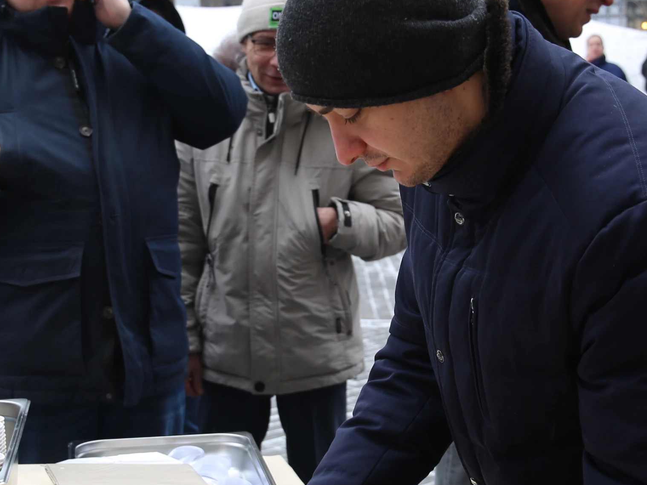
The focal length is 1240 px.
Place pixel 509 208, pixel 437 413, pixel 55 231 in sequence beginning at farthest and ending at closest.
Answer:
pixel 55 231 > pixel 437 413 > pixel 509 208

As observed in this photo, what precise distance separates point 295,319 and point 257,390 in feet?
0.88

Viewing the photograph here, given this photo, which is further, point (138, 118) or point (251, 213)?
point (251, 213)

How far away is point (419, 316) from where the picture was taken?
2.01 m

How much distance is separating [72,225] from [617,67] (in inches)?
474

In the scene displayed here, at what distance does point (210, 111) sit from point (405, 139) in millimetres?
1961

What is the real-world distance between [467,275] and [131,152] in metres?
1.92

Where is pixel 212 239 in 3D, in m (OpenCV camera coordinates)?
(-0.38, -0.01, 4.20)

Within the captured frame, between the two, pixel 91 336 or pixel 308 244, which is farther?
pixel 308 244

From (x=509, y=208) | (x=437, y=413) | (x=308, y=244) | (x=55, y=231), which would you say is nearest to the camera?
(x=509, y=208)

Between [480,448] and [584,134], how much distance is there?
1.49 feet

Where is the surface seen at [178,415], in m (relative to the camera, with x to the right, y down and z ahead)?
(-0.42, 0.50, 3.51)

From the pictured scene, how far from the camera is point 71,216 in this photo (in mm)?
3300

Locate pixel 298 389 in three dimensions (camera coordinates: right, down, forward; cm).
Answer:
(-8, 49, 406)

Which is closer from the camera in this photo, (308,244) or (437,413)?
(437,413)

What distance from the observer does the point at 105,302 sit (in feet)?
10.9

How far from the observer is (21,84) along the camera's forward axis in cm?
337

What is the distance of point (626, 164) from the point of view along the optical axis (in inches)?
58.7

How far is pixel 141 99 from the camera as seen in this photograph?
3470 mm

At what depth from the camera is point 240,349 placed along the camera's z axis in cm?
406

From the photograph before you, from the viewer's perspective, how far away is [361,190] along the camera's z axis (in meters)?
4.18

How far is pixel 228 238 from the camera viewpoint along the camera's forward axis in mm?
4147

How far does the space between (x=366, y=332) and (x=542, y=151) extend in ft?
22.7
